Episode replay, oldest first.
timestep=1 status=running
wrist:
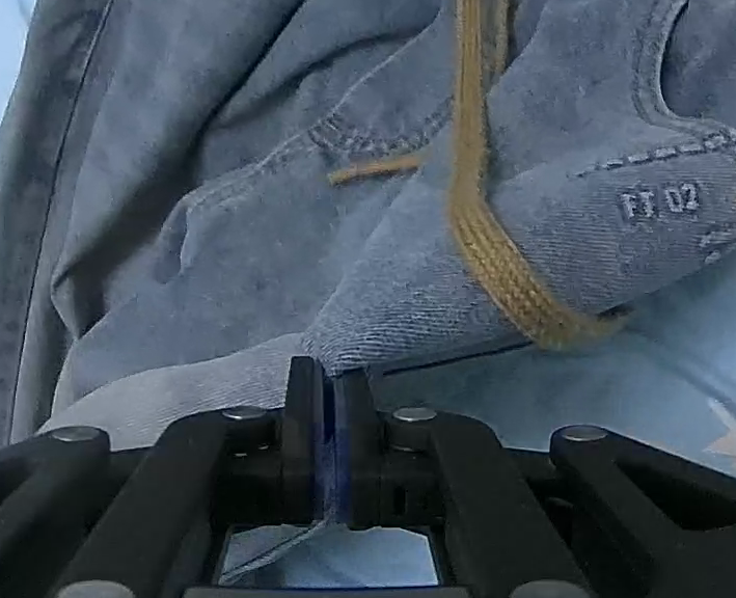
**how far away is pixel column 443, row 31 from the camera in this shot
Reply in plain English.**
Pixel column 443, row 31 appears at a camera distance of 29 cm.

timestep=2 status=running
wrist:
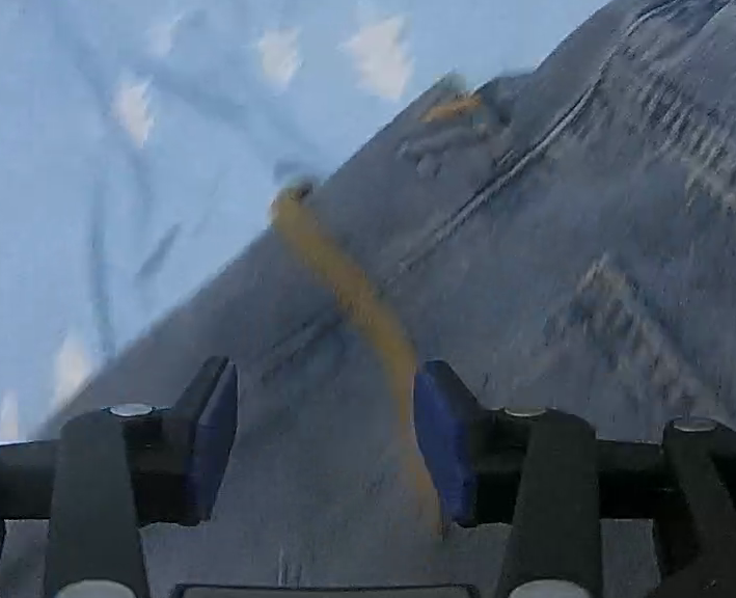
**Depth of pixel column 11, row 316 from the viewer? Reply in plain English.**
The depth at pixel column 11, row 316 is 32 cm.

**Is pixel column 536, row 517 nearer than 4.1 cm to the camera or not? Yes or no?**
no

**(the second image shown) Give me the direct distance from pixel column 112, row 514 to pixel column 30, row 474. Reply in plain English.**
The distance of pixel column 112, row 514 from pixel column 30, row 474 is about 2 cm.

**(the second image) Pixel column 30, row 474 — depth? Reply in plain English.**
Pixel column 30, row 474 has a depth from the camera of 8 cm.

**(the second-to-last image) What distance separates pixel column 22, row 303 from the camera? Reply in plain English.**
Looking through the camera, pixel column 22, row 303 is about 43 cm away.

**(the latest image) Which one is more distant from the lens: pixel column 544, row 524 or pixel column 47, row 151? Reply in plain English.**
Of pixel column 544, row 524 and pixel column 47, row 151, the one farther from the camera is pixel column 47, row 151.

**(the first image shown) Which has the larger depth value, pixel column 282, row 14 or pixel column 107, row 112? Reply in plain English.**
Comparing pixel column 282, row 14 with pixel column 107, row 112, the object at greater depth is pixel column 107, row 112.

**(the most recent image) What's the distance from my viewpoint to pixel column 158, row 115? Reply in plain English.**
Pixel column 158, row 115 lies at roughly 31 cm from the camera.

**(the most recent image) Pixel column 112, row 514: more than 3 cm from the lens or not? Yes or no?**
yes

